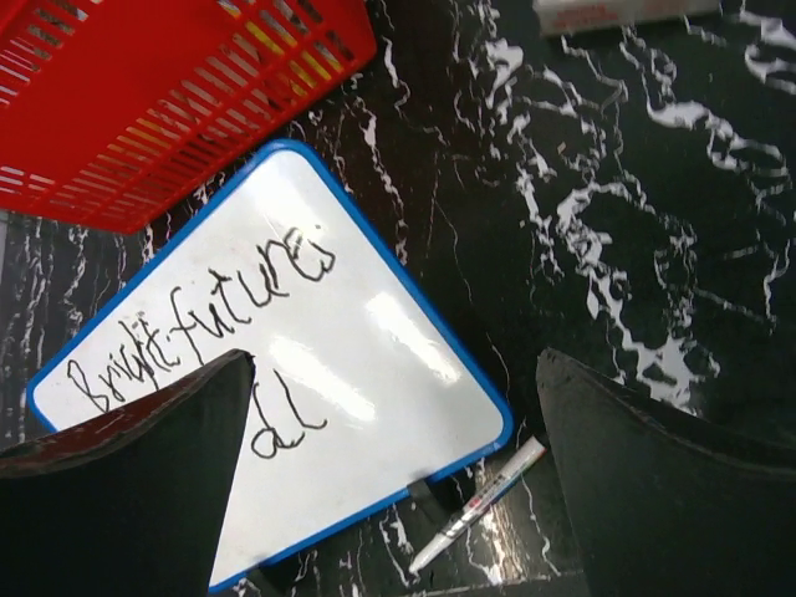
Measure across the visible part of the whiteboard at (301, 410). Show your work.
True size ≈ 21.2 cm
Opposite edges: (152, 261), (393, 502)
Size in the image = √((393 − 152)² + (502 − 261)²) = 341 px
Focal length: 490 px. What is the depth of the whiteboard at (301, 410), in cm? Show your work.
Depth = focal length × true size ÷ size in the image = 490 × 21.2 ÷ 341 = 30.5 cm
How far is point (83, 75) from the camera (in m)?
0.368
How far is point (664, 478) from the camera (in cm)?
7.9
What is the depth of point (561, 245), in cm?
31.5
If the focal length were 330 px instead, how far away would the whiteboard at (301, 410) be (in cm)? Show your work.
Depth = focal length × true size ÷ size in the image = 330 × 21.2 ÷ 341 = 20.5 cm
